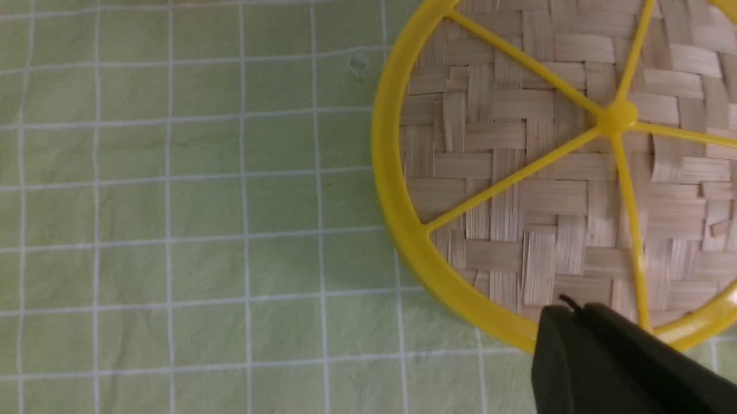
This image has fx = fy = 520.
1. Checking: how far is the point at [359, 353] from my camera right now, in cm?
Depth: 32.5 cm.
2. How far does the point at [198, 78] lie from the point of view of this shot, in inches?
The point at [198, 78] sits about 13.8 in away.
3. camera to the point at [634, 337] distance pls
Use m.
About 0.102 m from the camera.
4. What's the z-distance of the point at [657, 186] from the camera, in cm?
24.4 cm.
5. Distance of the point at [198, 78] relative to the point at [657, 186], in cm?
Approximately 28.2 cm.
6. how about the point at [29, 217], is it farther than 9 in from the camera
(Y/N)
Y
